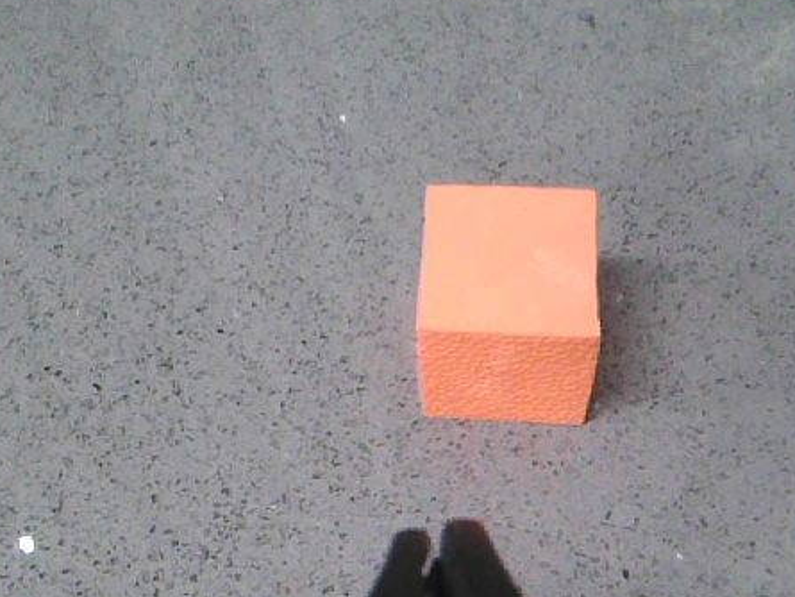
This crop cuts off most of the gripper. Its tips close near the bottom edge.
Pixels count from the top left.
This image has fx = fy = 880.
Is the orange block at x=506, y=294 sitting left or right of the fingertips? right
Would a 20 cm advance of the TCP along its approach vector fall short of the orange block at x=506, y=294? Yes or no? no
